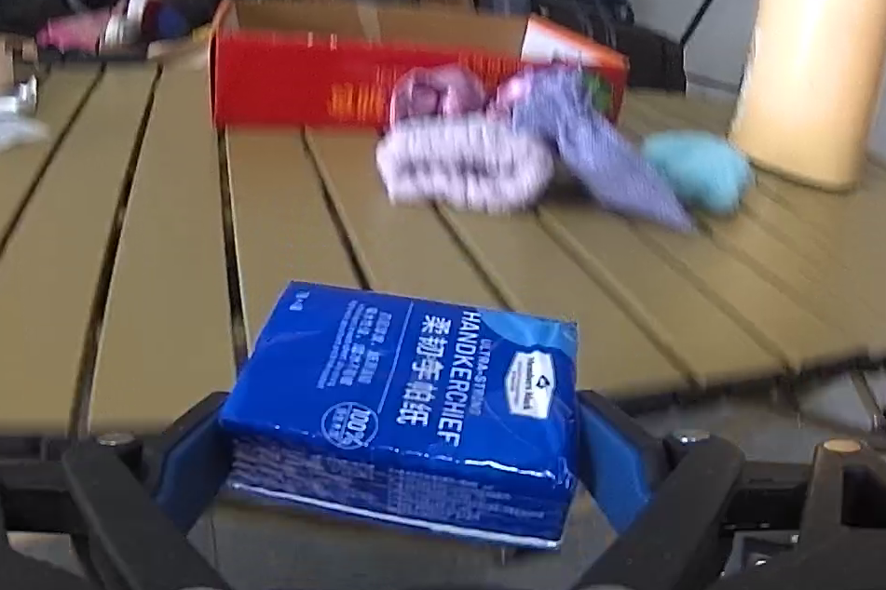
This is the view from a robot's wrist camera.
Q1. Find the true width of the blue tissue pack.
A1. 2.6 inches

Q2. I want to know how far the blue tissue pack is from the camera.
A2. 5.1 inches

